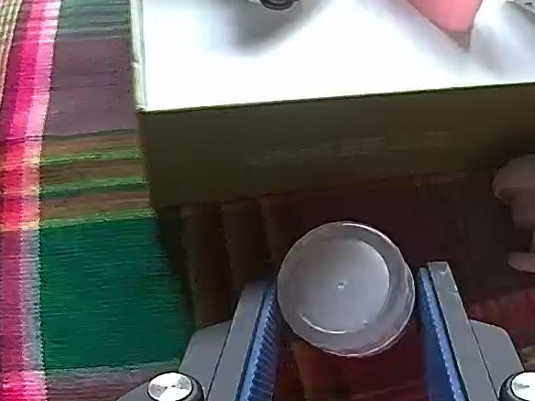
Which image direction, left or right, takes a centred tool away from the box at (365, 61)? Left.
Starting from the centre of the picture, which direction leads toward the box at (365, 61), right or left? Right.
